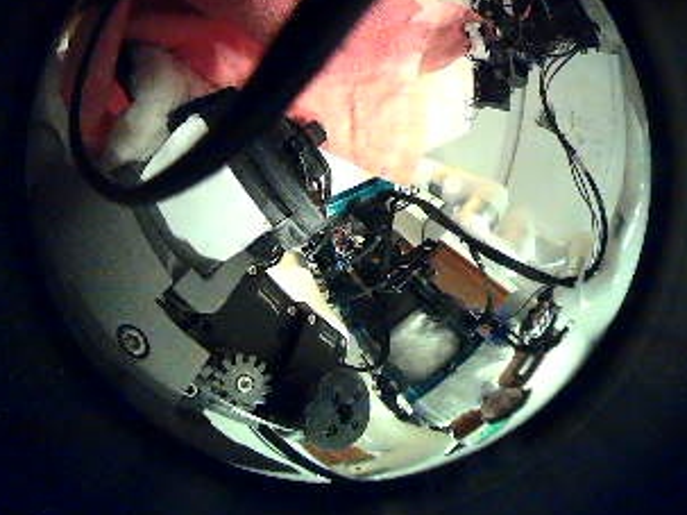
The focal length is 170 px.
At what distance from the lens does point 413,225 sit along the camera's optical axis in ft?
4.226

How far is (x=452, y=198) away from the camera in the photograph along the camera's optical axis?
0.382m

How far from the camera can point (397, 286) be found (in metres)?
0.340

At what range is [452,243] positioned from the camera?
155.3cm

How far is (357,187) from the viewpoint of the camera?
0.448 meters

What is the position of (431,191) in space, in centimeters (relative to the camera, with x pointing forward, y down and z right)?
(42.1, -15.8, 24.6)

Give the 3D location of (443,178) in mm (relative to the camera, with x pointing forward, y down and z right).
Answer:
(378, -178, 265)

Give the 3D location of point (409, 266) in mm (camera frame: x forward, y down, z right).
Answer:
(336, 24, 123)

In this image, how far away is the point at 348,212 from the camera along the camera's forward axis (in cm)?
50.5

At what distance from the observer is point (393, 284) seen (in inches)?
13.56

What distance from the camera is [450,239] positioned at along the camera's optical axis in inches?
61.50

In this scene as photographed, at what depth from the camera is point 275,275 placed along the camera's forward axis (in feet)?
0.990
